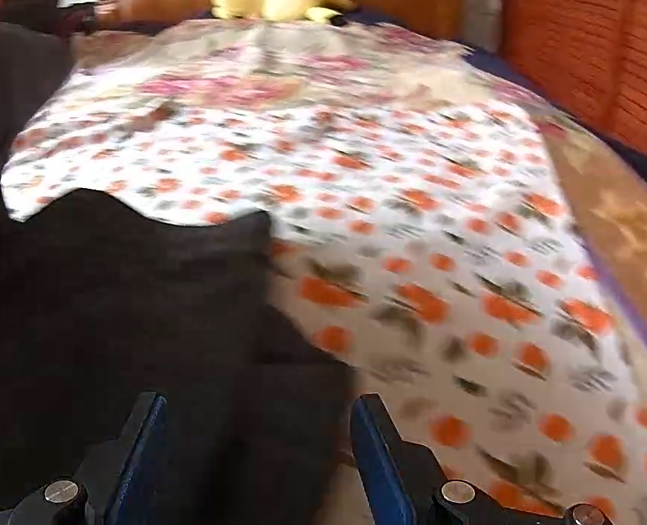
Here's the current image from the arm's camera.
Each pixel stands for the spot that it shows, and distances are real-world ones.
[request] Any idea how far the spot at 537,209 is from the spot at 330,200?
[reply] roughly 21.7 centimetres
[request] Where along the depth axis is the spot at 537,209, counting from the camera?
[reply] roughly 43.5 centimetres
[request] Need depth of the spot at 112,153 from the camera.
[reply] roughly 58.0 centimetres
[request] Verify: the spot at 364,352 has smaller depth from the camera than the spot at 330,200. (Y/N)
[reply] Y
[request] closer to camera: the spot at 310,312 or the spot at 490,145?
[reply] the spot at 310,312
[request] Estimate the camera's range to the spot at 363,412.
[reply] roughly 10.5 centimetres
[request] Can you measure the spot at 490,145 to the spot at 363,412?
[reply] roughly 53.2 centimetres
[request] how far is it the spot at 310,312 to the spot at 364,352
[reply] roughly 5.2 centimetres
